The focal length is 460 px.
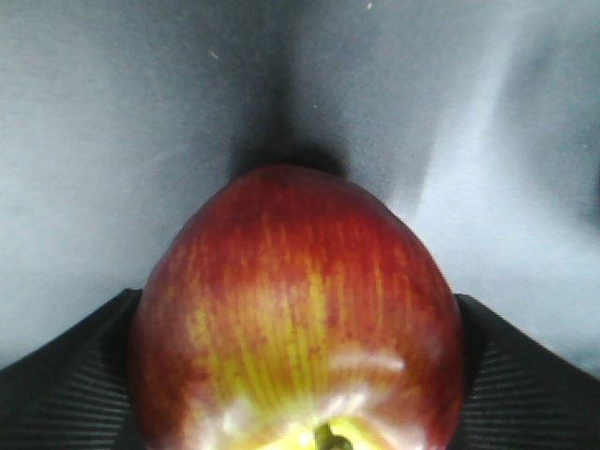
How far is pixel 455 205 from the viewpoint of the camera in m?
0.16

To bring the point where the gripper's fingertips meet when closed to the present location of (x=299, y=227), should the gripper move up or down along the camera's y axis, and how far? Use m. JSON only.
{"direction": "up", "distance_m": 0.027}

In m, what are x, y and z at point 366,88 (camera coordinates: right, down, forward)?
(0.018, -0.037, 0.136)

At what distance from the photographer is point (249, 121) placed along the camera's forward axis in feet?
0.46

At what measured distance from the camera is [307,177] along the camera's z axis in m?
0.11

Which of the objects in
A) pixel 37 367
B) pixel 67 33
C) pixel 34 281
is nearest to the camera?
pixel 37 367

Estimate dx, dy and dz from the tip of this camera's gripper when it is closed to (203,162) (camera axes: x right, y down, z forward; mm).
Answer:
(-33, -47, 28)

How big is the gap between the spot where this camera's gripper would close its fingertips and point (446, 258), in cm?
7.5

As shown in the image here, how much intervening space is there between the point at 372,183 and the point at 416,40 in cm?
4.6

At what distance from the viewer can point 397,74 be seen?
133mm

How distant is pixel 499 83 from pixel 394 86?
0.03 m

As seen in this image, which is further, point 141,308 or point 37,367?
point 141,308

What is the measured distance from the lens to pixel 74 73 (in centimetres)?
13.2

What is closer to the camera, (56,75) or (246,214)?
(246,214)

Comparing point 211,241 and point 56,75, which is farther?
point 56,75

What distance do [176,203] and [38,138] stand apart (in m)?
0.05

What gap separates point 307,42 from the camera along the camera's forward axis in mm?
128

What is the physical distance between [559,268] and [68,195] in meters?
0.18

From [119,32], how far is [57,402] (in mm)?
95

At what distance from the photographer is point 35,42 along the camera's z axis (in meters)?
0.13

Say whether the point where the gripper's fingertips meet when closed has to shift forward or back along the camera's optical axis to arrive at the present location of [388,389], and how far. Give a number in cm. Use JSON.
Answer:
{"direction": "back", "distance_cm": 3.2}

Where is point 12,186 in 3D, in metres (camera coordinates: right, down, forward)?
(-0.096, -0.009, 0.153)

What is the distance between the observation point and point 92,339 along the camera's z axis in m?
0.09

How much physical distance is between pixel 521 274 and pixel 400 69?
95mm

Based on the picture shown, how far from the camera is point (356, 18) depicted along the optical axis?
0.12 m

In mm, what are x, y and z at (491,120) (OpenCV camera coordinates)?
(57, -29, 142)

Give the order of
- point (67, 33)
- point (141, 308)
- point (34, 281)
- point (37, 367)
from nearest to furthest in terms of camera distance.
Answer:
point (37, 367), point (141, 308), point (67, 33), point (34, 281)
